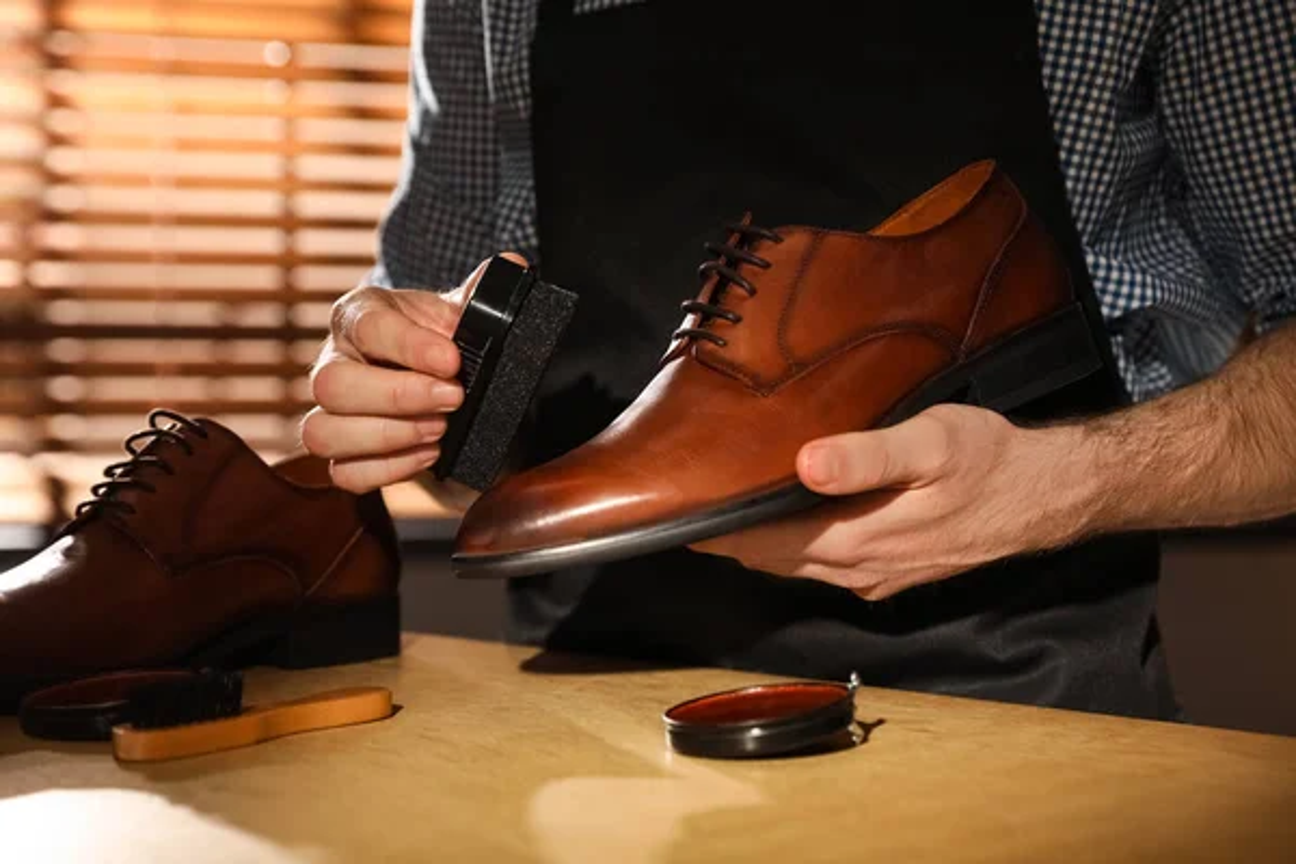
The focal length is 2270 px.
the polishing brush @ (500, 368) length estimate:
10 cm
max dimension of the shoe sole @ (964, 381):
30 cm
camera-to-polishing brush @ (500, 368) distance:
98 cm
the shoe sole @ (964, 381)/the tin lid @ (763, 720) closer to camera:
The tin lid
